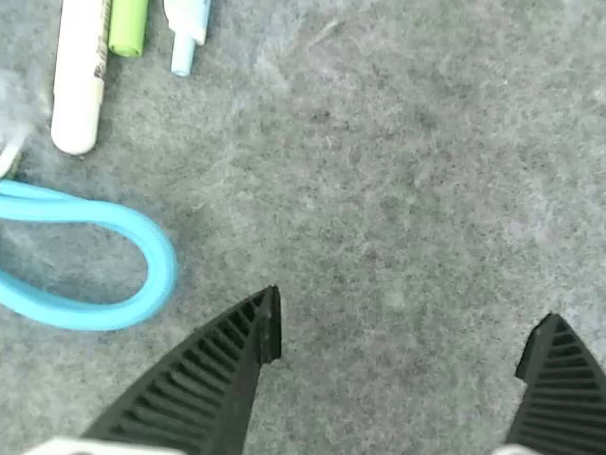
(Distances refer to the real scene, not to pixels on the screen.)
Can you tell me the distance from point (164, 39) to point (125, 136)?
32 millimetres

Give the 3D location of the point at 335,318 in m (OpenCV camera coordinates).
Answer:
(0.010, 0.027, 0.138)

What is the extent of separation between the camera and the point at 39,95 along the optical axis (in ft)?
0.461

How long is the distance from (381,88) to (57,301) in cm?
11.3

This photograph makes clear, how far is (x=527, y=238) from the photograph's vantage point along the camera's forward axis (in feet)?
0.471

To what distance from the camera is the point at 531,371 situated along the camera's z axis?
0.097 m

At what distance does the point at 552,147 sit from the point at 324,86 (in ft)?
0.247

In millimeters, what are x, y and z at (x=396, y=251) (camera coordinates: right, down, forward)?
(28, 7, 141)

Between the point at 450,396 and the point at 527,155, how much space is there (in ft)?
0.257

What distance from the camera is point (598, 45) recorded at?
0.498 feet

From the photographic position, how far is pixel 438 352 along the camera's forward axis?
13.9 cm

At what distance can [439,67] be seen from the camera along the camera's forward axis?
148mm

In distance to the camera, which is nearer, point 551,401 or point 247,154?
point 551,401

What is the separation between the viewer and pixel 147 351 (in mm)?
134

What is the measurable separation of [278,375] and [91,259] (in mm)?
63

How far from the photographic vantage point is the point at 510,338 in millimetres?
141

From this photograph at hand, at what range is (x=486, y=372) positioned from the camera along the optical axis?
13.9cm

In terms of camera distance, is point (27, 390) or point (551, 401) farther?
point (27, 390)

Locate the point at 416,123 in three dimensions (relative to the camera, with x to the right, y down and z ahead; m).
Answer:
(0.036, -0.033, 0.146)

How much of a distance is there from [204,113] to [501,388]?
0.122 meters

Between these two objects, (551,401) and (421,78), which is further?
(421,78)
